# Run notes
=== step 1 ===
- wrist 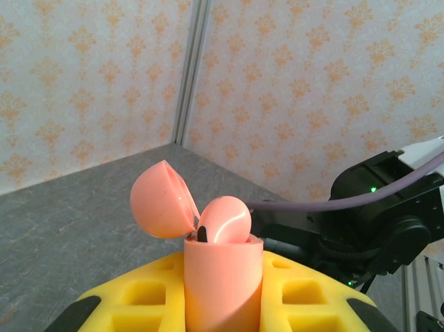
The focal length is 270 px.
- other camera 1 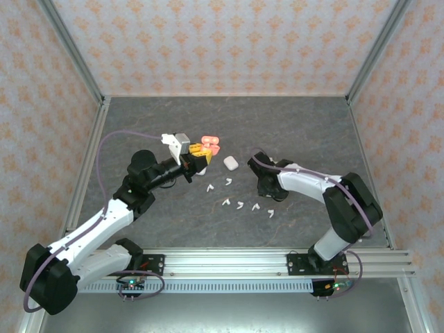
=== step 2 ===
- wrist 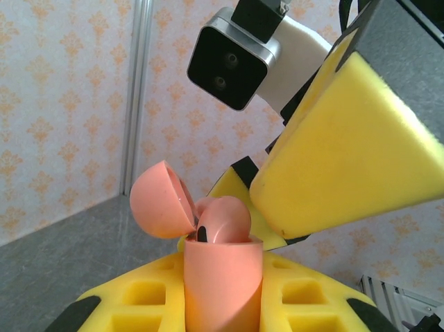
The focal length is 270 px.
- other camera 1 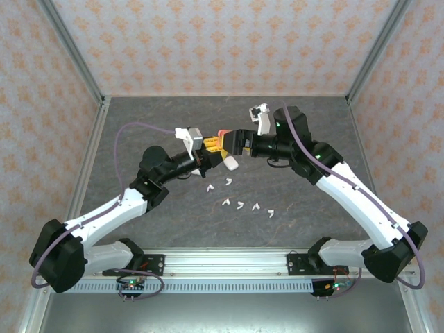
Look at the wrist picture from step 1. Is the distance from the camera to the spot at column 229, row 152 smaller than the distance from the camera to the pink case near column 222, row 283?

no

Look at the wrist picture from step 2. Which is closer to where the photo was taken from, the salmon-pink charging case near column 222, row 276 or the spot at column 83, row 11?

the salmon-pink charging case near column 222, row 276

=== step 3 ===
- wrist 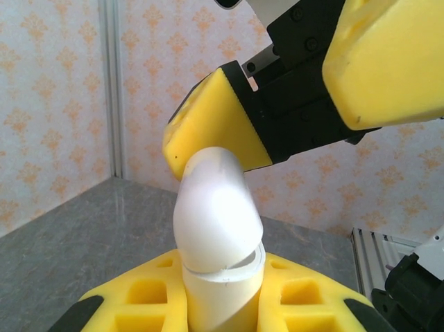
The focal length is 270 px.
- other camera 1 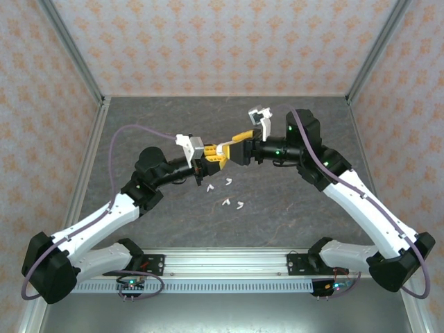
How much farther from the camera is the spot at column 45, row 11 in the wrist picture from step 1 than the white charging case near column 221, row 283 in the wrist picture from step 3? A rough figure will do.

417 mm

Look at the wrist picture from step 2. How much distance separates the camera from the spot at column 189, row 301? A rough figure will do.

approx. 68 mm

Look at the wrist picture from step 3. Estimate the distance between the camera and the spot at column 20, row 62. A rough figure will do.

approx. 554 mm

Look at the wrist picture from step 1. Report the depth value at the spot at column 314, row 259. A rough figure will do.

approx. 240 mm

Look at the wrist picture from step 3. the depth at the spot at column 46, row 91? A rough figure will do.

approx. 621 mm

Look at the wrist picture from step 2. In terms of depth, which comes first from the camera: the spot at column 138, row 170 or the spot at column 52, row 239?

the spot at column 52, row 239

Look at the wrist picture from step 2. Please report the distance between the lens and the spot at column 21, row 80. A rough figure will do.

approx. 521 mm

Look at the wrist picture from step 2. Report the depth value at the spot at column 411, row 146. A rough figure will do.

approx. 51 mm

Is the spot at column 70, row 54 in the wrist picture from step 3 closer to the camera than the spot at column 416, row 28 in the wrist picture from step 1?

no

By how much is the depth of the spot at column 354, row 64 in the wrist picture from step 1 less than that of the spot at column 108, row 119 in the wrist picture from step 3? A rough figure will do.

197 mm

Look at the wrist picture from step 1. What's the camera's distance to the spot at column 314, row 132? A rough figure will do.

approx. 712 mm

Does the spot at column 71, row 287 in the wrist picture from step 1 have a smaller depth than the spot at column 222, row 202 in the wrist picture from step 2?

no

